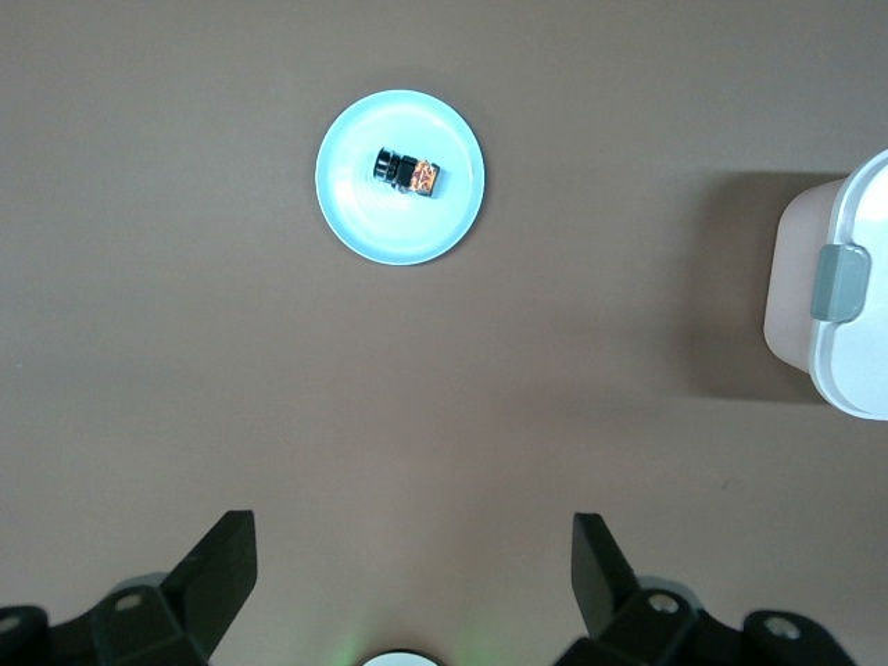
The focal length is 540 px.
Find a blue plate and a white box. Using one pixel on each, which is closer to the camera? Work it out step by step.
Blue plate: at (400, 229), depth ≈ 60.7 cm
White box: at (849, 348), depth ≈ 45.9 cm
Compare the depths: 45.9 < 60.7
Answer: white box
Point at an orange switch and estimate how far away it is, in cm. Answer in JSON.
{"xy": [407, 174], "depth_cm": 57.1}
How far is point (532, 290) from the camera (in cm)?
61.7
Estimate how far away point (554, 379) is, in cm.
63.4
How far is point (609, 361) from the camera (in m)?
0.627
